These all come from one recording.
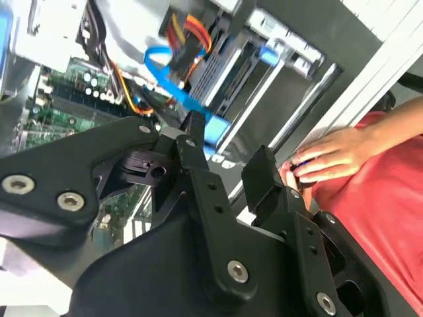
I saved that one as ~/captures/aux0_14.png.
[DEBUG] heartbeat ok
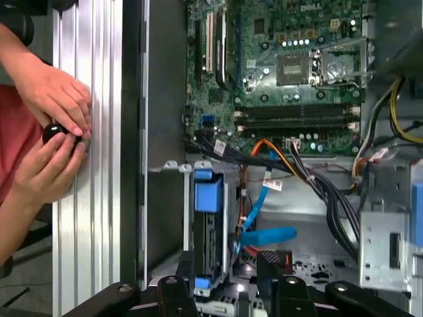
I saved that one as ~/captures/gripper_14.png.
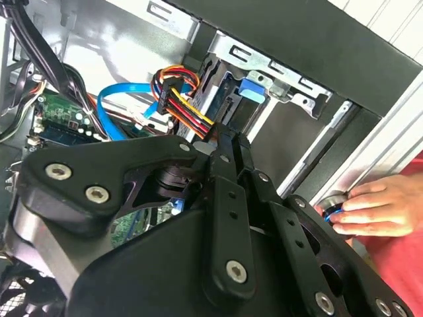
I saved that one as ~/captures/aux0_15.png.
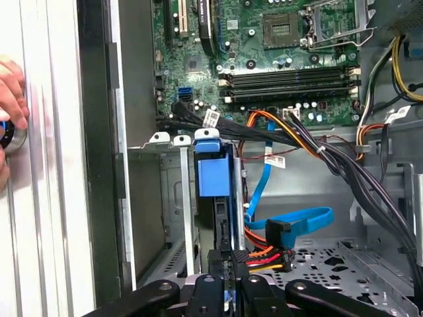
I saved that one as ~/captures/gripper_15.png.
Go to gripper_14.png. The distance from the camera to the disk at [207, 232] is 26 cm.
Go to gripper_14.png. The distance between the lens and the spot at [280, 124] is 36 cm.
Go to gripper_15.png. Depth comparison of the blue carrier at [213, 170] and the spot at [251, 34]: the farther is the spot at [251, 34].
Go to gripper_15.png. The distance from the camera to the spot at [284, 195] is 34 cm.
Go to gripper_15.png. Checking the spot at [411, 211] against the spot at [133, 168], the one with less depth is the spot at [133, 168].
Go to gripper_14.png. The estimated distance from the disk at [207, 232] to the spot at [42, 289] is 162 cm.
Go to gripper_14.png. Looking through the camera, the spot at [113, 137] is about 47 cm away.
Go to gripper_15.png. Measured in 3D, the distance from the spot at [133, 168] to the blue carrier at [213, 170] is 10 cm.
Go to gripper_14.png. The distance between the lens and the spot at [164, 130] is 33 cm.
